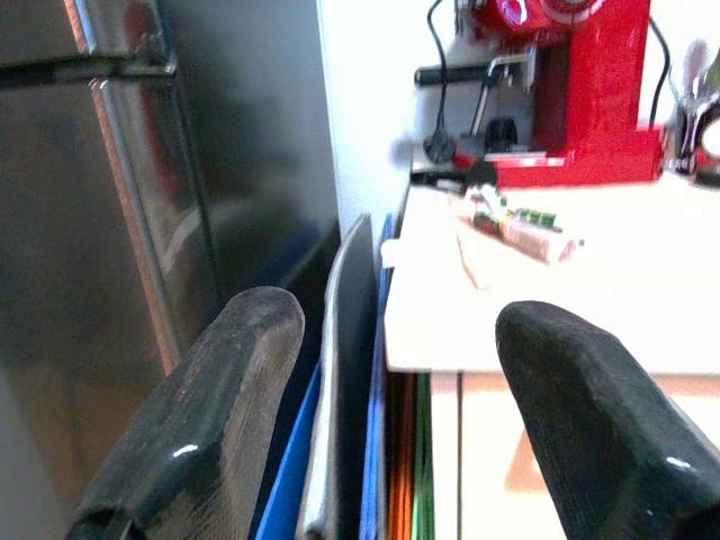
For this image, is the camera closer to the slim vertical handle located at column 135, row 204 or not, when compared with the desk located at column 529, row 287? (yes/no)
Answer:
yes
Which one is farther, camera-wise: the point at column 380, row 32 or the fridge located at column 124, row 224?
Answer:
point at column 380, row 32
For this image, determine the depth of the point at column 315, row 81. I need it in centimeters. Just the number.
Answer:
65.2
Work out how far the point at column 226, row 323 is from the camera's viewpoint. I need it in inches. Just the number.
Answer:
3.1
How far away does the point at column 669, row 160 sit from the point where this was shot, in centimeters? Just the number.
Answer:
65.7
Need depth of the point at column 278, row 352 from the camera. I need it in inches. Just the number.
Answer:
3.3
